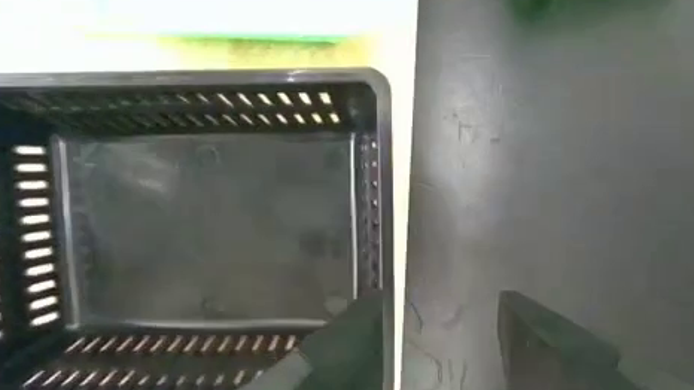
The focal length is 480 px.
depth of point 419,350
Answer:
about 25.7cm
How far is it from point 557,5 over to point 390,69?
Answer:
about 9.9cm
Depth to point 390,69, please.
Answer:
about 21.4cm
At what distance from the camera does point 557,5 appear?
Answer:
about 23.9cm
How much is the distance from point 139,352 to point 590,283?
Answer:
about 22.5cm
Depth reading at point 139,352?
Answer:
about 21.7cm
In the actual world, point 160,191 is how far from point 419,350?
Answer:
about 15.4cm
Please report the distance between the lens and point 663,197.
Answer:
about 23.9cm
